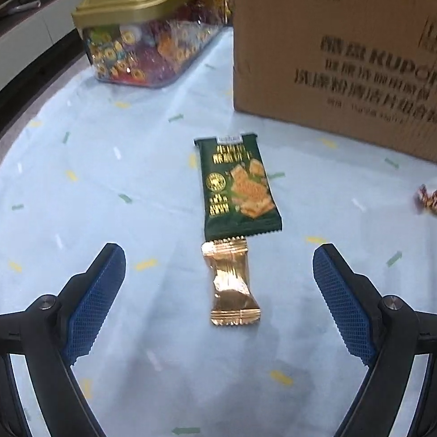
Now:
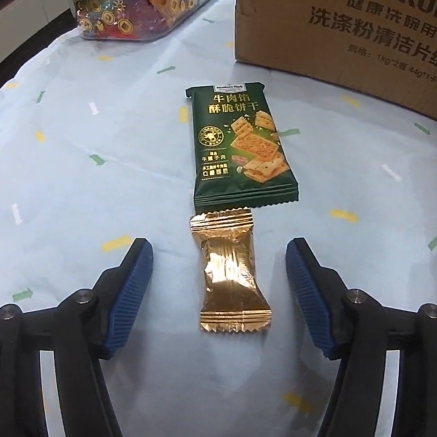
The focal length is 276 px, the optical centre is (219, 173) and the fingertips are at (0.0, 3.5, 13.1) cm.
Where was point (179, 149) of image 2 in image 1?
[191, 190]
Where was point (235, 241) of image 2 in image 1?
[234, 261]
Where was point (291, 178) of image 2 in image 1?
[276, 213]
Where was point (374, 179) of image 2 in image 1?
[344, 209]
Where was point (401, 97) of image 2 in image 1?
[374, 137]
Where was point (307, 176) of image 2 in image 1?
[289, 210]
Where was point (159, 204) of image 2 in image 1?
[177, 234]
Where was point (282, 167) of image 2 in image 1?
[269, 205]
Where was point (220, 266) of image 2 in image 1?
[224, 279]
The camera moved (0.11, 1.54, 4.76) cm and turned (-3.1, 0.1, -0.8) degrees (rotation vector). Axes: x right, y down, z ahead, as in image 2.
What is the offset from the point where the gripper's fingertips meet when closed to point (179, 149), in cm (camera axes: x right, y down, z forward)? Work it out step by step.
Same point in image 1: (191, 190)
Lens distortion: small
Corrected for the turn = (191, 190) rotated by (3.1, -0.1, 0.8) degrees = (190, 175)
Shift in y = 175 - 149 = 26 px
Pixels from centre = 175 - 173 = 2 px
Depth = (focal length * move down - pixels from centre * move ahead) / shift = (276 * 1.54 - 2 * 4.76) / 26 = (425.04 - 9.52) / 26 = 415.52 / 26 = 16.0 cm
Right of the camera = (x - centre x) * depth / focal length = (179 - 219) * 16.0 / 276 = -2.3 cm
Down from the camera = (y - centre y) * depth / focal length = (149 - 173) * 16.0 / 276 = -1.4 cm
Offset = (right, down, depth) - fingertips = (-2.3, -1.4, 16.0) - (0.0, 3.5, 13.1) = (-2.3, -4.9, 2.9) cm
Between the fingers? no
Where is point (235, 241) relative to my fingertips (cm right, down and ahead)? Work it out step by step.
Same point in image 1: (234, 261)
Lens distortion: small
Corrected for the turn = (234, 261) rotated by (3.1, -0.1, 0.8) degrees = (232, 245)
Shift in y = 245 - 241 = 4 px, too small to triangulate
Estimated depth: about 12.0 cm
Right of the camera = (x - centre x) * depth / focal length = (235 - 219) * 12.0 / 276 = 0.7 cm
Down from the camera = (y - centre y) * depth / focal length = (241 - 173) * 12.0 / 276 = 3.0 cm
Offset = (right, down, depth) - fingertips = (0.7, 3.0, 12.0) - (0.0, 3.5, 13.1) = (0.7, -0.5, -1.1) cm
Between the fingers? yes
